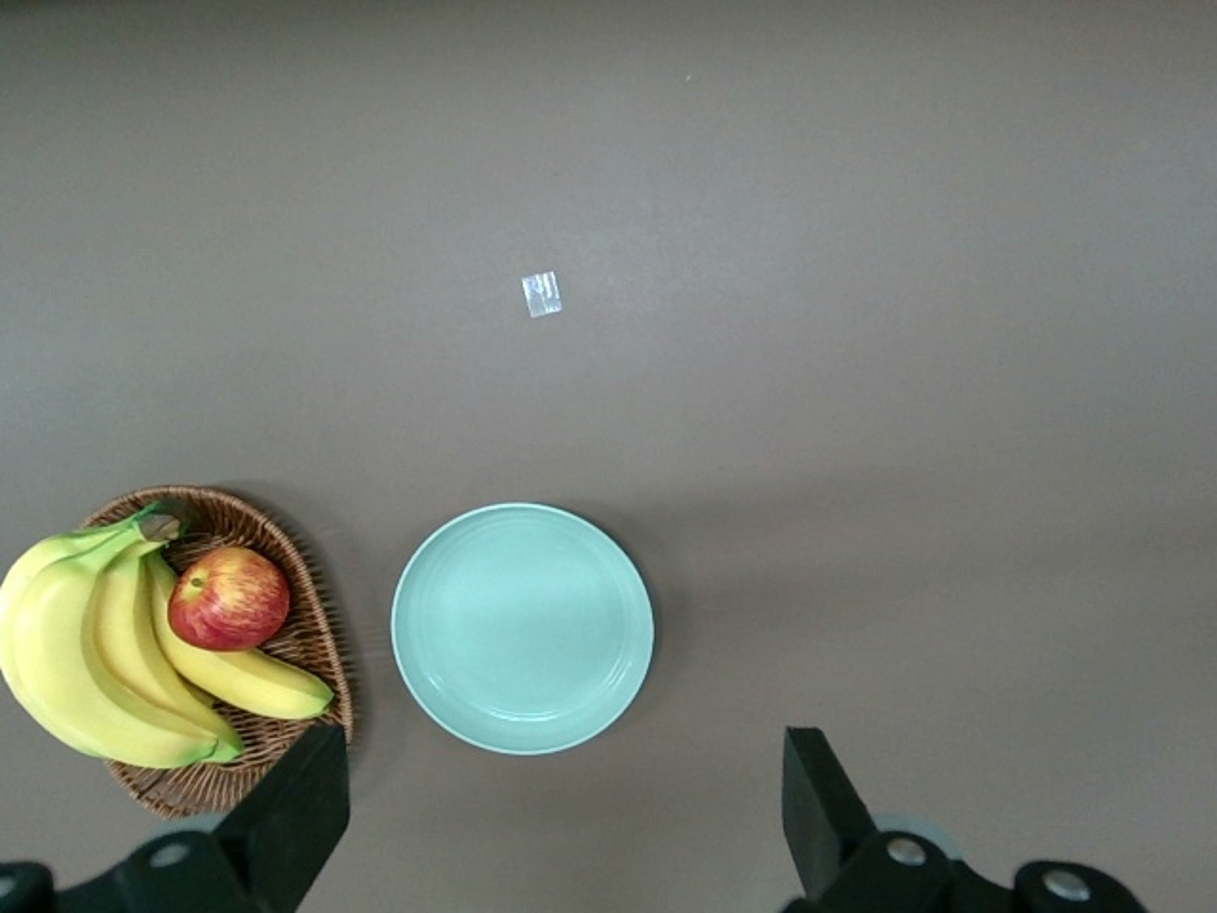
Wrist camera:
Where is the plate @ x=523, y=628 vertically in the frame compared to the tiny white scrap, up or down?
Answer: down
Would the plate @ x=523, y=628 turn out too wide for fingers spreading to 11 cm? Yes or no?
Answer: yes
